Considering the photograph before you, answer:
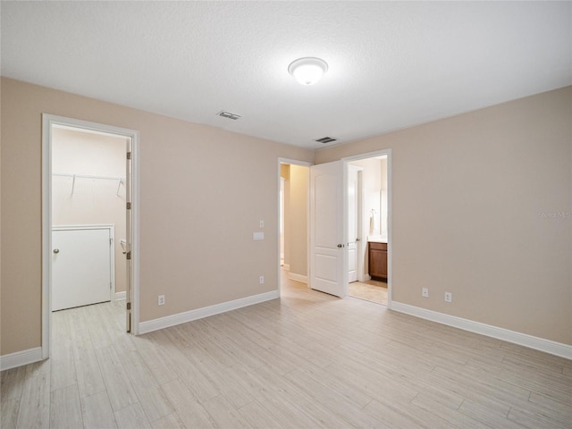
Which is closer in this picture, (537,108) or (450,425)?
(450,425)

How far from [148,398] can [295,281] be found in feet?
12.4

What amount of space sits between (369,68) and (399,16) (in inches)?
22.5

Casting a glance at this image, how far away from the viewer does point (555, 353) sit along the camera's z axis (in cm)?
258

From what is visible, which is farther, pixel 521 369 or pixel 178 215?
pixel 178 215

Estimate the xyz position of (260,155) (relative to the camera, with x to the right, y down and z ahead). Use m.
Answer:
(-0.42, -0.98, 4.28)

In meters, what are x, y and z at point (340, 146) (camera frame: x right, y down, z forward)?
(0.97, -1.22, 4.67)

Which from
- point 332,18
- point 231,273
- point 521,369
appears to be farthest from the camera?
point 231,273

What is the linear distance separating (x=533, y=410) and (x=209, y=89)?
148 inches

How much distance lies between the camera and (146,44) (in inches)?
75.3

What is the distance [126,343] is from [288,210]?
4.19 m

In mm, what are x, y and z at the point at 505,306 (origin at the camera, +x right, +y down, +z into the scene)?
(2450, 1023, 2910)

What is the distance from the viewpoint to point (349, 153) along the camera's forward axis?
14.7 feet

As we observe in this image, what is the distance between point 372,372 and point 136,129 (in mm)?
3591

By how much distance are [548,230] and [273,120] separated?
10.8 feet

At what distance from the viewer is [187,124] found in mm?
3479

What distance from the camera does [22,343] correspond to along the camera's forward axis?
7.96ft

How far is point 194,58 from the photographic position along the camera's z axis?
209 cm

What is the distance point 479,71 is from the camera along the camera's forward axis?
2.27 m

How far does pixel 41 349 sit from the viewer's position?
251cm

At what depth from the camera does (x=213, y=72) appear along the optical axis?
7.57 feet

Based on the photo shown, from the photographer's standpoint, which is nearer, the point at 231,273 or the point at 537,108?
the point at 537,108

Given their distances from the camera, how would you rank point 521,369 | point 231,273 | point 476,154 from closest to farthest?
point 521,369
point 476,154
point 231,273
